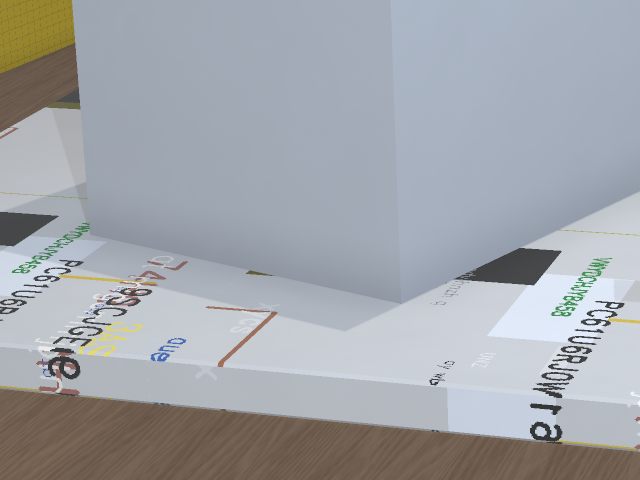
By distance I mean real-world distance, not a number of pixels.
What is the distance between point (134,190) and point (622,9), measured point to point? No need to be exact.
0.3m
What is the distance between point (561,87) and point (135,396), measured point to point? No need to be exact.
0.4m
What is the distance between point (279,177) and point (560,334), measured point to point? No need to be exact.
0.2m
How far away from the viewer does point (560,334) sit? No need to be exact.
1.3m
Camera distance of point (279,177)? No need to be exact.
1.4m
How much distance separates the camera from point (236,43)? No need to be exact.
1.4m
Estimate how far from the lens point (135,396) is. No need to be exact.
1.3m
